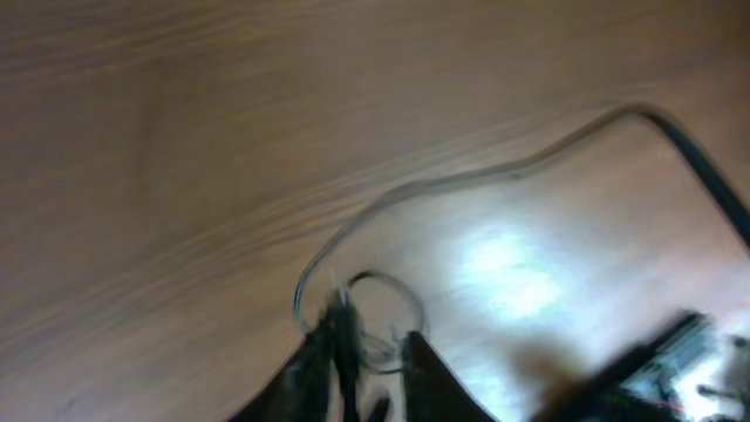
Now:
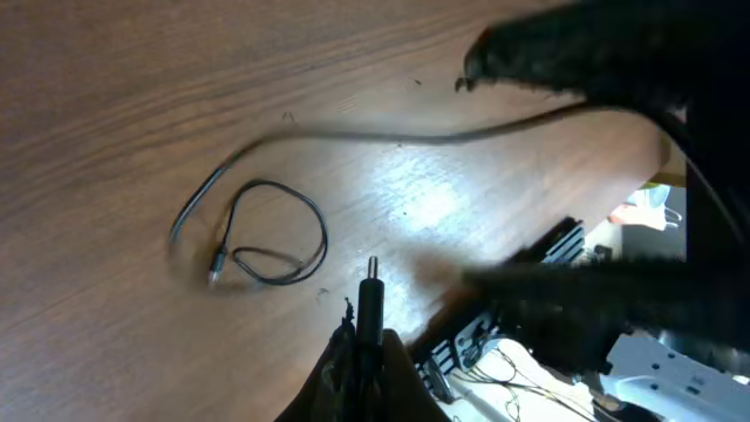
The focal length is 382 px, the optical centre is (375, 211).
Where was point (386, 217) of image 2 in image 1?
[483, 305]
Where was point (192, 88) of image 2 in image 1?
[316, 192]
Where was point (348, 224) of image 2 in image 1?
[446, 312]
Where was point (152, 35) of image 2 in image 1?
[290, 152]
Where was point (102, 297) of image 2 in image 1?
[230, 372]
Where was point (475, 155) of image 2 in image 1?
[574, 243]
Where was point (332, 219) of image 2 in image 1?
[430, 307]
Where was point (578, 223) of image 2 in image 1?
[701, 316]
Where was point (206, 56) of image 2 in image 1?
[329, 166]
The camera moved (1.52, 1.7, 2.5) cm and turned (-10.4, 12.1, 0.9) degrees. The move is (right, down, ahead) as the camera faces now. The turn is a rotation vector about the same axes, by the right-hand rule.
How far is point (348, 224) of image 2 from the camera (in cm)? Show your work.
Match in image 1: (446, 312)
Lens distortion: small
With the camera's turn undone = (446, 312) rotated by (10.4, -12.1, -0.9) degrees = (364, 239)
Disparity in x = 364 − 348 = 16 px
Pixels from centre = 364 − 375 = -11 px
Depth = (focal length × move right − pixels from centre × move ahead) ÷ disparity = (382 × 1.52 − (-11) × 2.5) ÷ 16 = (580.64 − (-27.5)) ÷ 16 = 608.14 ÷ 16 = 38.0 cm
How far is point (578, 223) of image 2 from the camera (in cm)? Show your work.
Match in image 1: (701, 316)
Lens distortion: small
With the camera's turn undone = (701, 316) rotated by (10.4, -12.1, -0.9) degrees = (576, 231)
Disparity in y = 231 − 223 = 8 px, too small to triangulate
Depth by eye ≈ 60.3 cm
